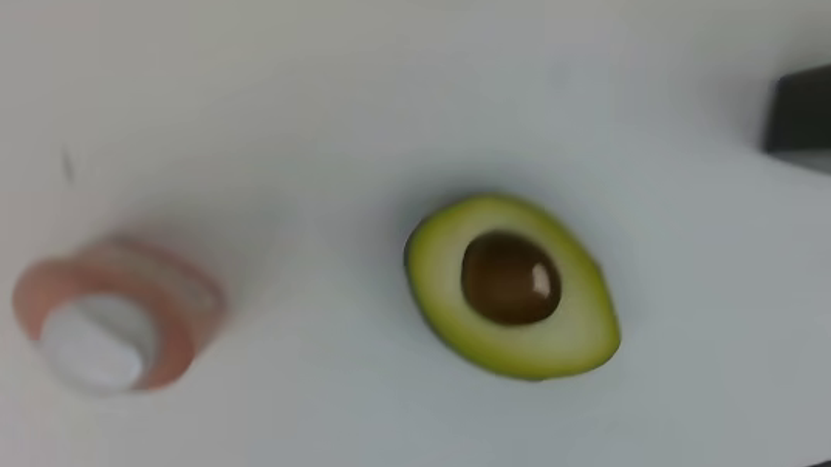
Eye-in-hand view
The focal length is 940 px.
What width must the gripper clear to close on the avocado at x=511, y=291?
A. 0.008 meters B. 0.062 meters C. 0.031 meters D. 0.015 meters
B
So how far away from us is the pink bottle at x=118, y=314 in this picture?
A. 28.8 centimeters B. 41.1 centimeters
A
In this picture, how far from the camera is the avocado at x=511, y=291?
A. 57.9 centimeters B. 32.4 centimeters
B
